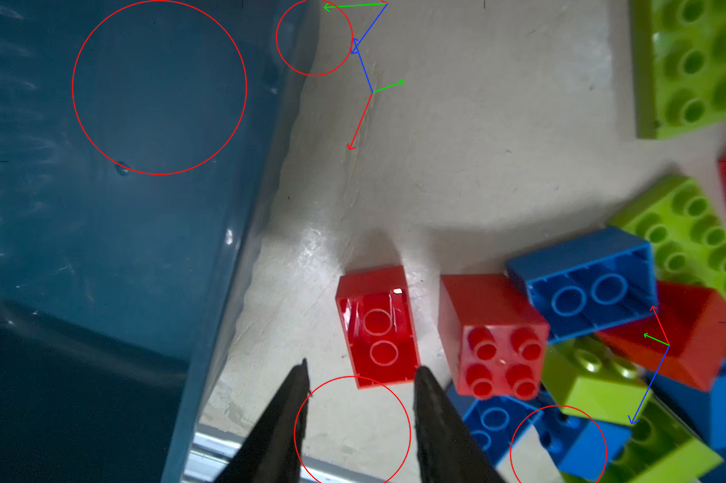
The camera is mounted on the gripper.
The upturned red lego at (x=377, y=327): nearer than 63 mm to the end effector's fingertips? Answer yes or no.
Yes.
